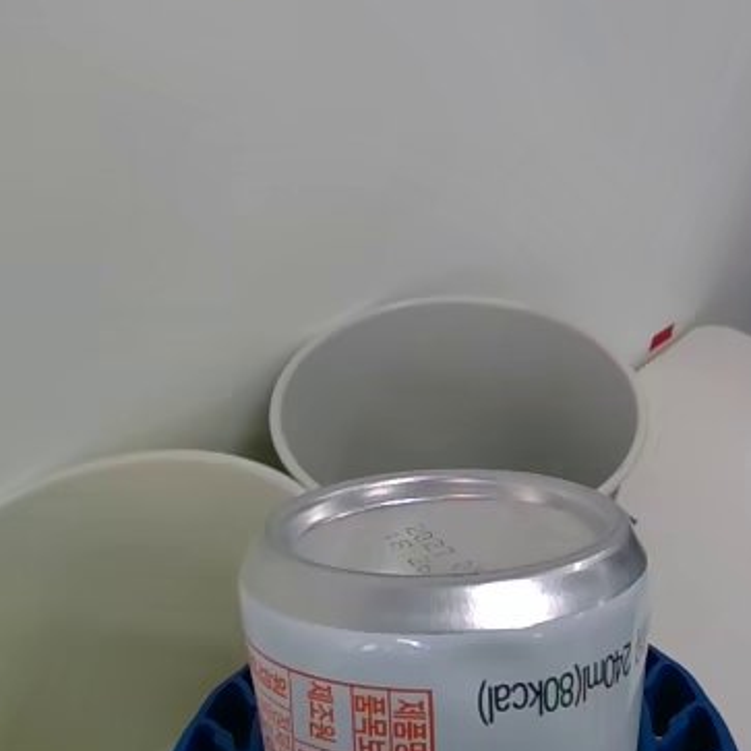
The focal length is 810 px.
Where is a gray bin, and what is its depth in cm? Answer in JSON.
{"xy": [460, 389], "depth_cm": 55.4}
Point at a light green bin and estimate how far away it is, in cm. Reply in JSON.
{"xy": [92, 565], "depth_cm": 42.7}
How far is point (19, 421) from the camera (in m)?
0.390
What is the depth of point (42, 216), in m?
0.353
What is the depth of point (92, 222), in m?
0.371
